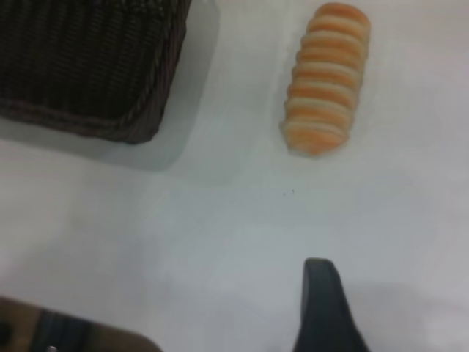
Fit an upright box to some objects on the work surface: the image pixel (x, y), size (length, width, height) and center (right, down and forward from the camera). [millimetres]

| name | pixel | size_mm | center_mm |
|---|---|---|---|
| bread loaf | [321, 103] | [139, 61, 45] | [86, -87, 420] |

